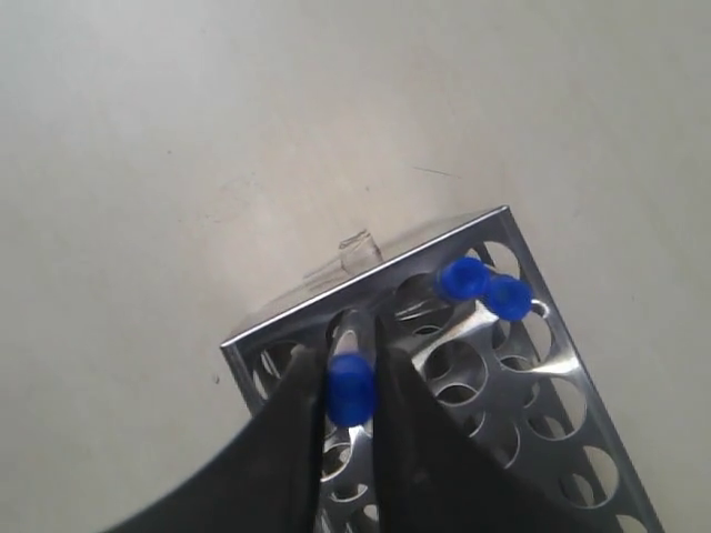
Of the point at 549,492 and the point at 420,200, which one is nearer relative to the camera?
the point at 549,492

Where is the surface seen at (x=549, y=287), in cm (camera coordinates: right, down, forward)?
(9.5, 2.1, 26.8)

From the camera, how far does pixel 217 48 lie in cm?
25.6

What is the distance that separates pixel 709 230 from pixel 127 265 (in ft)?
0.93

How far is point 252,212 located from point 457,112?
109 millimetres

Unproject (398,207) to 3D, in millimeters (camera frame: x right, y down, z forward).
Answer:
(21, -18, 262)

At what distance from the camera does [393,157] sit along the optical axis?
262 mm

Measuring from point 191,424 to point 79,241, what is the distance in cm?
9.7

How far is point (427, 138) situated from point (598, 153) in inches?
3.37

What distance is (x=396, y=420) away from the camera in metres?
0.09

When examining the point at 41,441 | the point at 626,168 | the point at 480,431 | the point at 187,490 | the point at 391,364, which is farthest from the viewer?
the point at 626,168

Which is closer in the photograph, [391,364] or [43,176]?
[391,364]

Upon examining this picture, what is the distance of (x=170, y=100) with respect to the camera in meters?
0.25

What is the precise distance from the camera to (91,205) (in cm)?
25.0

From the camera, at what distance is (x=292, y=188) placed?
258 millimetres

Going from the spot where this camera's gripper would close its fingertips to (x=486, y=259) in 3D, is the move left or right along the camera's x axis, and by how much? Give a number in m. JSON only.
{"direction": "right", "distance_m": 0.045}

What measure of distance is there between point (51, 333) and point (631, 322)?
0.27 meters

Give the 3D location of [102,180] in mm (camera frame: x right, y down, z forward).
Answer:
(-114, -29, 250)

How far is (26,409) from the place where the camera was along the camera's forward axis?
246 mm

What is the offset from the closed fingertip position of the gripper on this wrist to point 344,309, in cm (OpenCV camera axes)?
(-0.2, -1.1, 5.5)

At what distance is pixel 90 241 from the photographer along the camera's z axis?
0.25 metres

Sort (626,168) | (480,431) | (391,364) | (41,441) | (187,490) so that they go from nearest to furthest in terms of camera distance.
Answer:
(187,490)
(391,364)
(480,431)
(41,441)
(626,168)

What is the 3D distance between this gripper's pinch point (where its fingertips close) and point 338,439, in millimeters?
64

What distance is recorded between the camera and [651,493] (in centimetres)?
27.3

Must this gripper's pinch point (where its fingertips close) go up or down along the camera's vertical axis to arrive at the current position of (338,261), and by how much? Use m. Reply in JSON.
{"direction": "up", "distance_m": 0.024}

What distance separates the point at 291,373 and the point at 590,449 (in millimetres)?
127

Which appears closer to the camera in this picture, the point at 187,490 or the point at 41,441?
the point at 187,490
